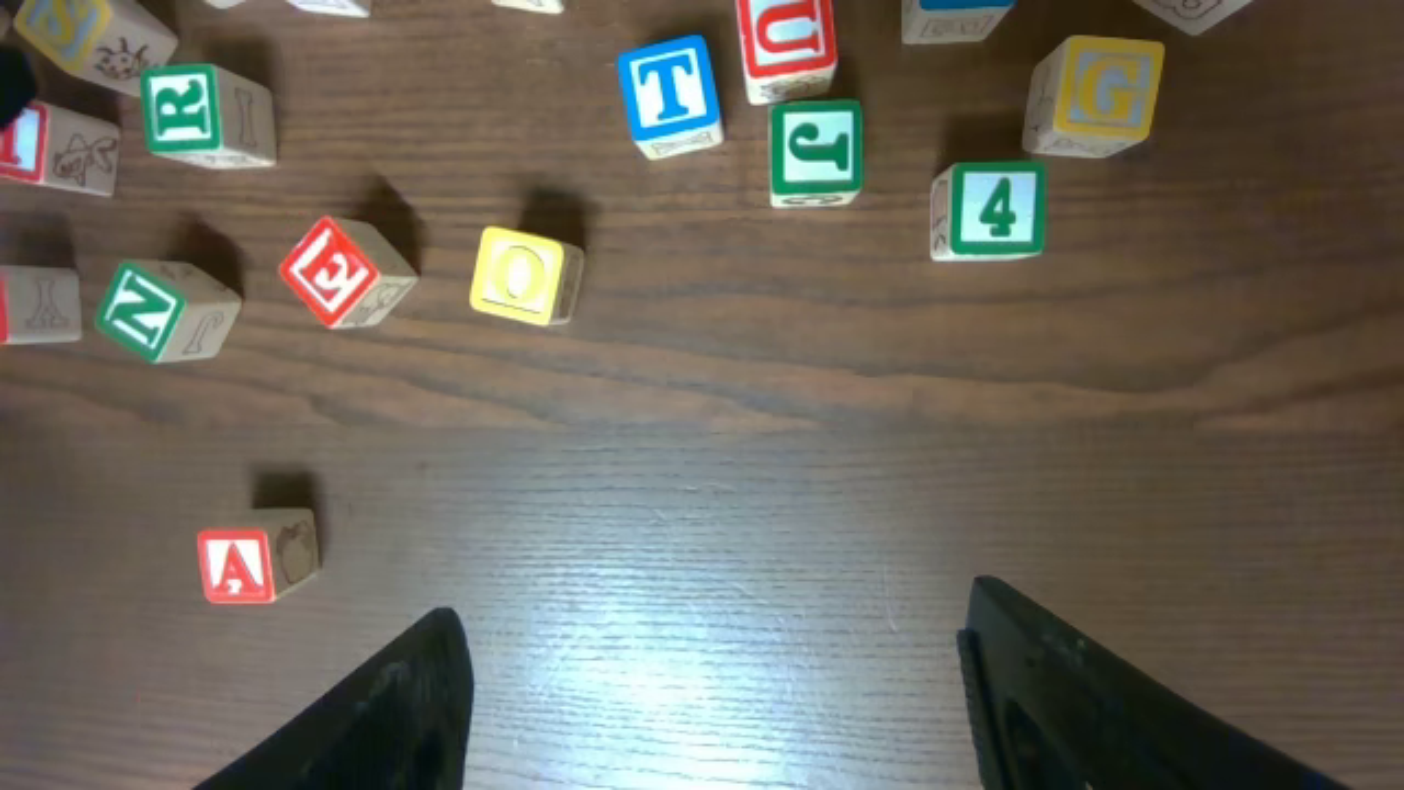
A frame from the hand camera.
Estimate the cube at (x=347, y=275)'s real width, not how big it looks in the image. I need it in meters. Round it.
~0.04 metres
